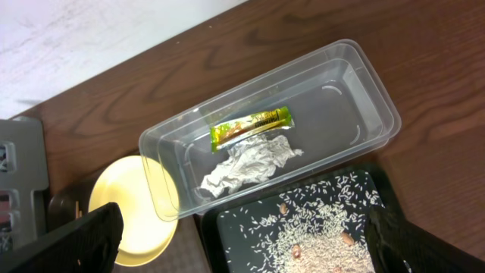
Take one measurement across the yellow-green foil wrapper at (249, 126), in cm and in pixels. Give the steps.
True size ≈ 13.3 cm
Opposite edges: (211, 139), (289, 114)
Apparent size = sqrt((289 - 211)^2 + (139 - 114)^2) = 82 px
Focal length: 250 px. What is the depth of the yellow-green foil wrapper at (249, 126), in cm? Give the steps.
Depth = focal length * true size / apparent size = 250 * 13.3 / 82 = 40.5 cm
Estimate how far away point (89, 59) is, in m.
0.489
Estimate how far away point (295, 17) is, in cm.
43.2
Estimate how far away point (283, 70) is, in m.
0.339
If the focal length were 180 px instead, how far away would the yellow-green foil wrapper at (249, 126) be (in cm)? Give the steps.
Depth = focal length * true size / apparent size = 180 * 13.3 / 82 = 29.2 cm
